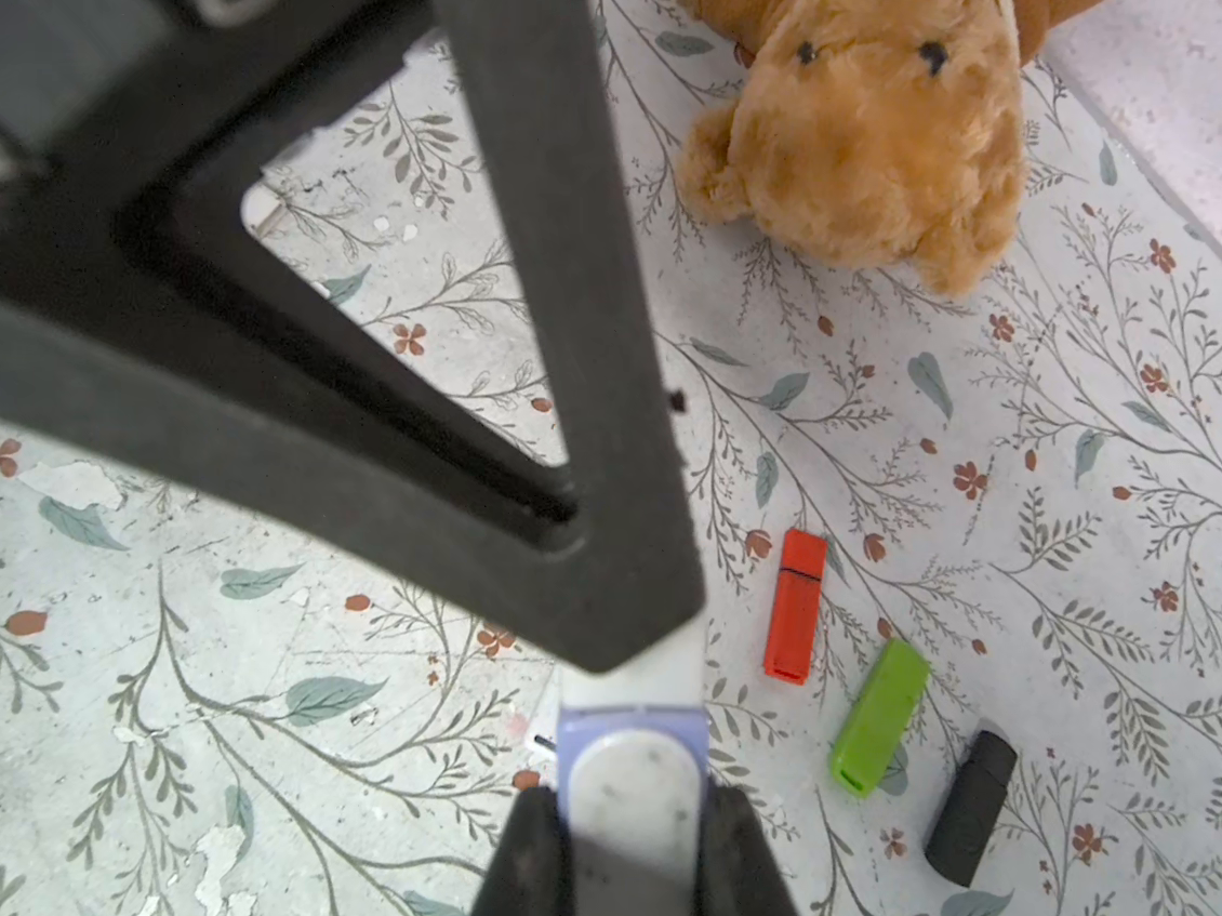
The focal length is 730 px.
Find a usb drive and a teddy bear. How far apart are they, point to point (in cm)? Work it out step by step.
Usb drive: pixel (628, 862), depth: about 8.6 cm
Teddy bear: pixel (893, 66), depth: about 27.0 cm
Gap in the image plane: about 19.8 cm
Depth gap = 27.0 - 8.6 = 18.4 cm
Distance = sqrt(gap in the image plane^2 + depth gap^2) = sqrt(19.8^2 + 18.4^2) = 27.0 cm
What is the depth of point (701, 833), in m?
0.086
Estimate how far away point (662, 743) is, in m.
0.084
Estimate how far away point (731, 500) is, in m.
0.304
